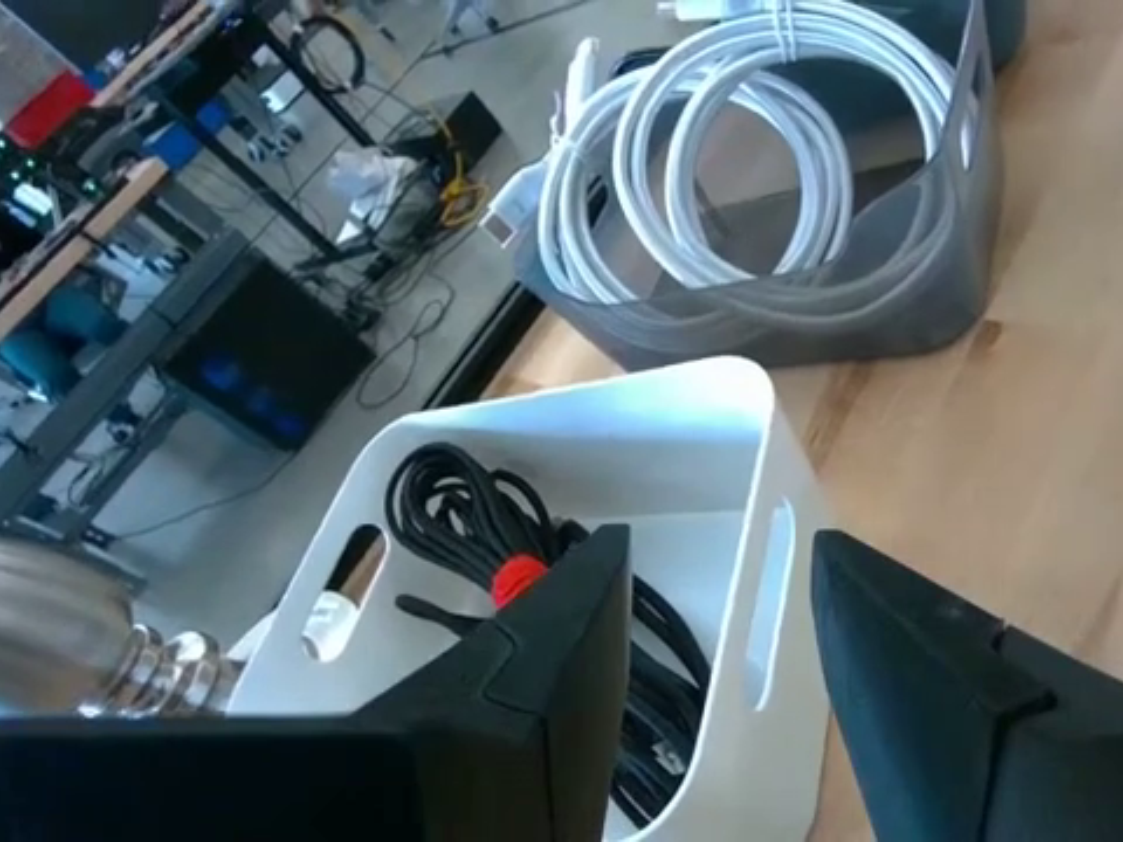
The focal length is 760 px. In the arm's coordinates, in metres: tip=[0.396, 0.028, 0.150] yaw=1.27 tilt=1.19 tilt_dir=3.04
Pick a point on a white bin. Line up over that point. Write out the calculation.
White bin: pixel (597, 468)
Going straight down, the gripper lands: below the picture
Gap right in the picture ~ -0.089 m
Gap up in the picture ~ 0.141 m
Picture right, in the arm's axes = (cos(yaw), sin(yaw)) = (cos(1.27), sin(1.27)) = (0.296, 0.955)
Picture up, in the arm's axes = (-sin(yaw), cos(yaw)) = (-0.955, 0.296)
Move = gap right * picture right + gap up * picture up = -0.089 * (0.296, 0.955) + 0.141 * (-0.955, 0.296) = (-0.161, -0.043) m
Goal = tip + move = (0.396, 0.028) + (-0.161, -0.043) = (0.235, -0.015) m
Length of the move = sqrt((-0.161)**2 + (-0.043)**2) = 0.167 m
Lined up before moving (within 0.02 m)? 0.167 >= 0.02, so no
